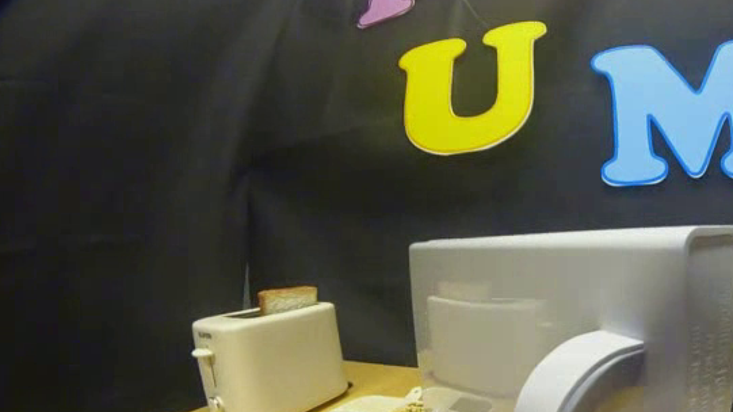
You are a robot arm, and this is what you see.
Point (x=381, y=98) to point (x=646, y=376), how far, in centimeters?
90.4 centimeters.
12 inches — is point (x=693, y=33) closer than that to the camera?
No.
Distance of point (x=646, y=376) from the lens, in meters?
0.099 meters.
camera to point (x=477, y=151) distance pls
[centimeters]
78.6 centimeters.
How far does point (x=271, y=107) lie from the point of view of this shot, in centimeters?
112.0 centimeters.
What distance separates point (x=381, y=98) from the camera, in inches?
37.1 inches.
